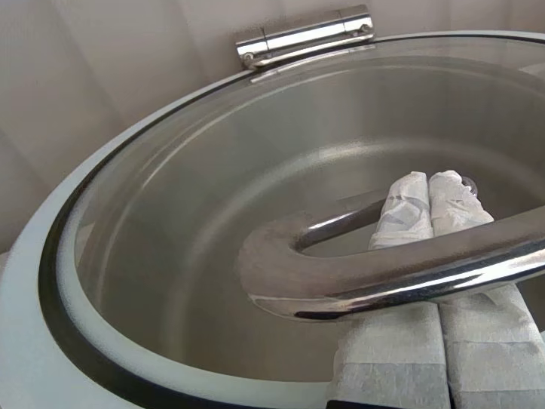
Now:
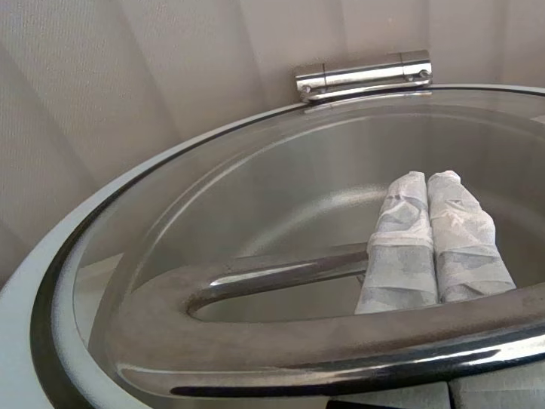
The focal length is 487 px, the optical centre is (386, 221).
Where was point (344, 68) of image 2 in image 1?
[284, 30]
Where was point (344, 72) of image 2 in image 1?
[285, 34]
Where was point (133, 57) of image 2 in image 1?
[55, 28]
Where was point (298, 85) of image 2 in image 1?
[240, 52]
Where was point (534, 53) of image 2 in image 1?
[482, 15]
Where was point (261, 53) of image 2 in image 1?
[195, 21]
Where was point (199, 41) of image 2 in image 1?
[126, 8]
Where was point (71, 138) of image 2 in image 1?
out of view
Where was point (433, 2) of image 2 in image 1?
out of view
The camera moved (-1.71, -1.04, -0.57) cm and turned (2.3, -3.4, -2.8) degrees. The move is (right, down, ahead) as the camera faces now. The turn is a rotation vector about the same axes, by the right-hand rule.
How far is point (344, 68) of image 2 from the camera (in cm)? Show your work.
In image 1: (284, 30)
Lens distortion: small
Without the rotation = (284, 30) rotated by (-2.3, 3.4, 2.8) degrees = (324, 50)
Disparity in x = 324 - 344 = -20 px
Pixels from centre = 324 - 386 = -62 px
Depth = (focal length * move right - pixels from centre * move ahead) / disparity = (487 * (-1.71) - (-62) * (-0.57)) / (-20) = (-832.77 - 35.34) / (-20) = -868.11 / (-20) = 43.4 cm
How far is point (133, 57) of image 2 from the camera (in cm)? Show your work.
In image 1: (55, 28)
Lens distortion: too large to triangulate
Depth by eye ~ 37.0 cm
